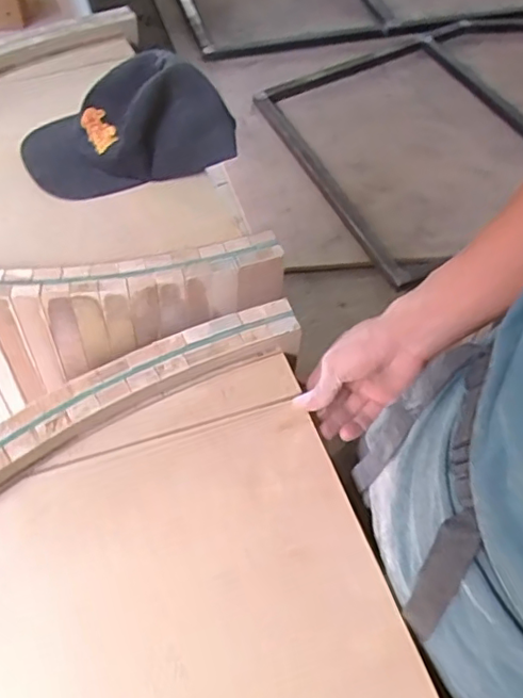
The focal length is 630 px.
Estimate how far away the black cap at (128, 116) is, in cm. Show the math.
Edge pixels: (31, 177), (218, 90)
Physical size ≈ 27.1 cm
Size in the image = √((218 - 31)² + (177 - 90)²) = 206 px
Distance from the camera = focal length · physical size / size in the image = 630 · 27.1 / 206 = 82.9 cm
